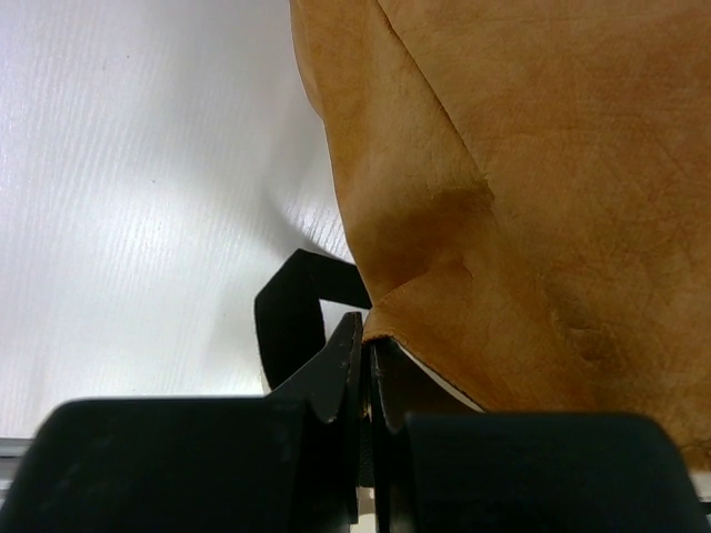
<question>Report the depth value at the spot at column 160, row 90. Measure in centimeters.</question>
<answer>24.7</answer>
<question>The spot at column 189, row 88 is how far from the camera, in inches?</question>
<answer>9.9</answer>
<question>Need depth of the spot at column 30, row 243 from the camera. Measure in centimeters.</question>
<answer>26.1</answer>
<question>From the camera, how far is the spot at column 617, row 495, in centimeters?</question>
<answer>3.0</answer>
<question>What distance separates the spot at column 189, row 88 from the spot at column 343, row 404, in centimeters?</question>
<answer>23.8</answer>
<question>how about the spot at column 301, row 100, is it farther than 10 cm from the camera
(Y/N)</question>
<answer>Y.</answer>
